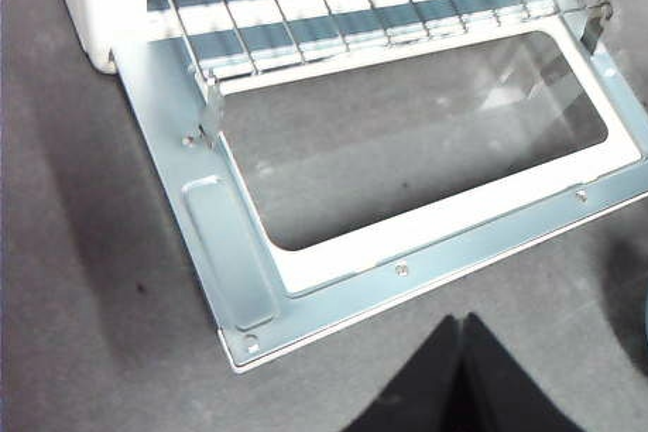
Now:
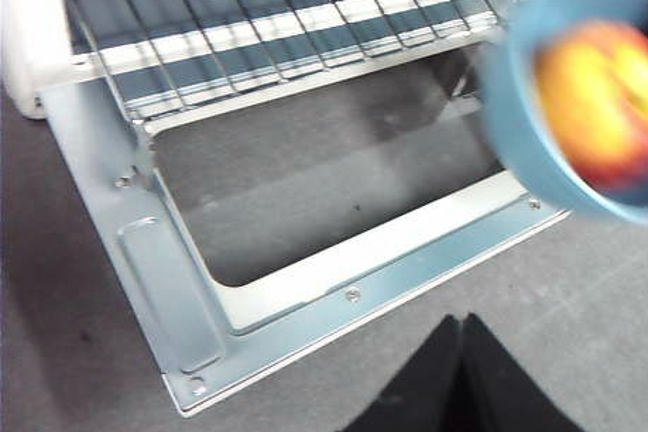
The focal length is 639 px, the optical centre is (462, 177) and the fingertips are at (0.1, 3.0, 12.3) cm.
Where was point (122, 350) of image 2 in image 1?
[176, 304]
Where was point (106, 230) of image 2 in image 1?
[172, 186]
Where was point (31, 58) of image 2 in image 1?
[106, 13]
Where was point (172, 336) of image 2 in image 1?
[230, 293]
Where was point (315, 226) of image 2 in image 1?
[364, 200]
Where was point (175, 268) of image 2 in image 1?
[235, 228]
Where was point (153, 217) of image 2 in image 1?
[217, 177]
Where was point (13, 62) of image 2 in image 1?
[90, 16]
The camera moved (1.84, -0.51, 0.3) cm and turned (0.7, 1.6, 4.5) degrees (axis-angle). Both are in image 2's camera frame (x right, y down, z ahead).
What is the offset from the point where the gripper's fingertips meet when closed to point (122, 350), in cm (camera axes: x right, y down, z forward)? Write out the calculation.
Same point in image 1: (176, 304)
Lens distortion: small
Corrected for the turn = (176, 304) rotated by (-0.7, -1.6, -4.5) degrees = (165, 337)
Parallax in x = 165 − 122 = 43 px
Pixels from centre = 165 − 462 = -297 px
Depth = (focal length × move right − pixels from centre × move ahead) / parallax = (639 × 1.84 − (-297) × 0.3) / 43 = (1175.76 − (-89.1)) / 43 = 1264.86 / 43 = 29.4 cm
Right of the camera = (x − centre x) × depth / focal length = (122 − 462) × 29.4 / 639 = -15.6 cm
Down from the camera = (y − centre y) × depth / focal length = (350 − 177) × 29.4 / 639 = 8.0 cm
From the fingertips = (right, down, depth) − fingertips = (-15.6, 8.0, 29.4) − (0.1, 3.0, 12.3) = (-15.7, 5.0, 17.1) cm
Between the fingers? no
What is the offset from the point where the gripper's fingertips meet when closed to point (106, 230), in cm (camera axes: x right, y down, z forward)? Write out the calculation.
Same point in image 1: (172, 186)
Lens distortion: small
Corrected for the turn = (172, 186) rotated by (-0.7, -1.6, -4.5) degrees = (152, 218)
Parallax in x = 152 − 106 = 46 px
Pixels from centre = 152 − 462 = -310 px
Depth = (focal length × move right − pixels from centre × move ahead) / parallax = (639 × 1.84 − (-310) × 0.3) / 46 = (1175.76 − (-93)) / 46 = 1268.76 / 46 = 27.6 cm
Right of the camera ≈ -15.2 cm
Down from the camera ≈ 2.3 cm
From the fingertips = (right, down, depth) − fingertips = (-15.2, 2.3, 27.6) − (0.1, 3.0, 12.3) = (-15.3, -0.7, 15.3) cm
Between the fingers? no
